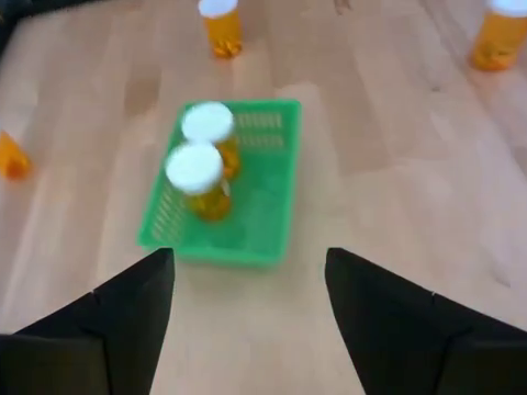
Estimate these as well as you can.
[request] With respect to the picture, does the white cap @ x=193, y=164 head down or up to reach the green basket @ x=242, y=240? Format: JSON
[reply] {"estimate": "down"}
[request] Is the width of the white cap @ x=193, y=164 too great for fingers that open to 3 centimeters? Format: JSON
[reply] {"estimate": true}
